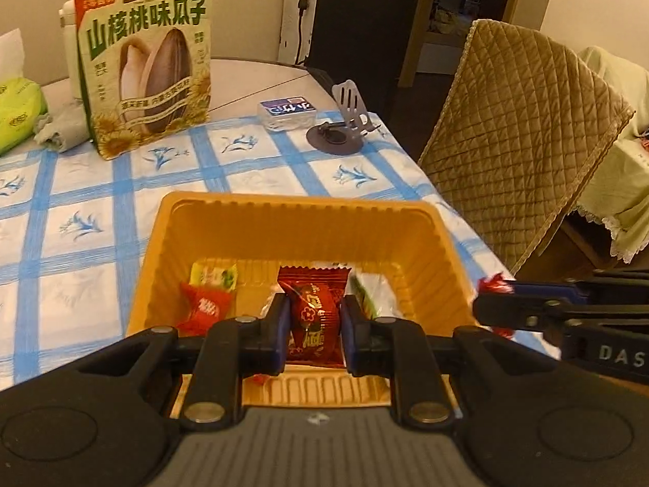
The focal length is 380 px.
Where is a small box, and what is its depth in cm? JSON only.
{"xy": [286, 112], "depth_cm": 57.5}
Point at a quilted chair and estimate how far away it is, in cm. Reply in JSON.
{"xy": [522, 121], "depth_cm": 74.8}
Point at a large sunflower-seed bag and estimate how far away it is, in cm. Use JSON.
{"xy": [148, 57], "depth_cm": 43.9}
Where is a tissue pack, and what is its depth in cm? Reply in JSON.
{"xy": [4, 114], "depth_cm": 43.5}
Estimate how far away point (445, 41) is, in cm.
295.7
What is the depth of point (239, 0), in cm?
105.6
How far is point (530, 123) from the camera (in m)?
0.731
